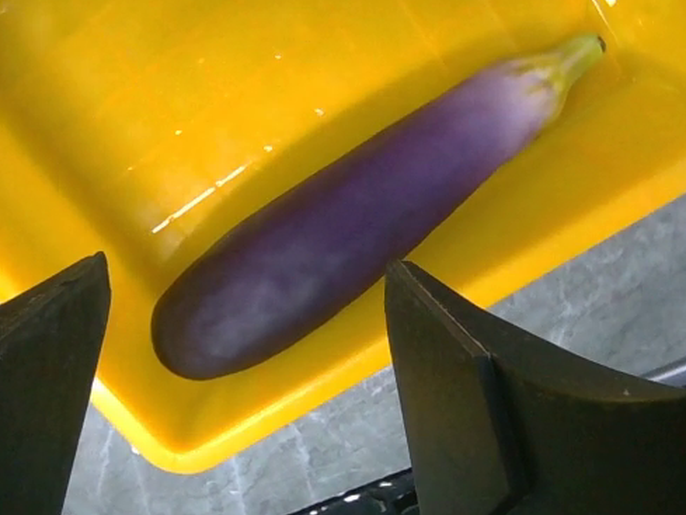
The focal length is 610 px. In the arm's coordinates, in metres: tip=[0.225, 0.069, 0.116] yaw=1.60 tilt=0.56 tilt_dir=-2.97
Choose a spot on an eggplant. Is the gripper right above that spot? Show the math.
Eggplant: at (307, 253)
Where the gripper would land: (283, 157)
Offset right in the image ≈ 0.012 m
Offset up in the image ≈ -0.025 m
Image right, in the arm's axes = (cos(yaw), sin(yaw)) = (cos(1.60), sin(1.60)) = (-0.029, 1.000)
Image up, in the arm's axes = (-sin(yaw), cos(yaw)) = (-1.000, -0.029)
Move = offset right × image right + offset up × image up = 0.012 × (-0.029, 1.000) + (-0.025) × (-1.000, -0.029) = (0.025, 0.013) m
Goal = tip + move = (0.225, 0.069) + (0.025, 0.013) = (0.250, 0.082) m
Length of the move = √(0.025² + 0.013²) = 0.028 m
Lined up (within 0.02 m)? 0.028 ≥ 0.02, so no
